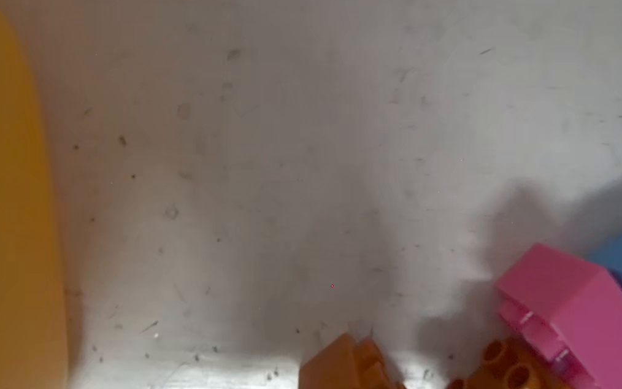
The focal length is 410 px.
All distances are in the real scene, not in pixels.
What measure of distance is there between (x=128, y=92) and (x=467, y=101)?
0.103m

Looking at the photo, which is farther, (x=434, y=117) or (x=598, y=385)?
(x=434, y=117)

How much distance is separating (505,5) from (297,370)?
0.410ft

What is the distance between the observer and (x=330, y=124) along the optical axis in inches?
4.99

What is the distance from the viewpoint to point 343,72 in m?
0.125

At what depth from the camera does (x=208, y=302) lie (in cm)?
13.1

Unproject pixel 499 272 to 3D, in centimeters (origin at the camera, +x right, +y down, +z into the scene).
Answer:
(6.1, 2.3, 13.0)

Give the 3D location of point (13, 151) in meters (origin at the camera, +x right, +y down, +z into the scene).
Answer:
(-0.070, -0.010, 0.102)

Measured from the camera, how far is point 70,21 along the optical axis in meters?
0.125

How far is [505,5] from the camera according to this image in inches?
4.86

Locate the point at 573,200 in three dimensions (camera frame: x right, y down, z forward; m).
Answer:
(0.085, 0.002, 0.128)

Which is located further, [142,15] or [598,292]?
[142,15]

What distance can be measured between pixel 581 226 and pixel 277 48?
0.110 meters

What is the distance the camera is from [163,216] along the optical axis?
0.129 meters

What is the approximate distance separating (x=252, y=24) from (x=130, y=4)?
0.117ft

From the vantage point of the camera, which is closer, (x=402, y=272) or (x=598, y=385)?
(x=598, y=385)

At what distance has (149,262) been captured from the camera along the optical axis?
130 millimetres

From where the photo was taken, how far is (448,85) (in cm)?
12.5

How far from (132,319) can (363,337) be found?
7.2 centimetres

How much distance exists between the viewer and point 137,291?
13.1cm

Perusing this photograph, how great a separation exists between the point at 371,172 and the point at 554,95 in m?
0.062
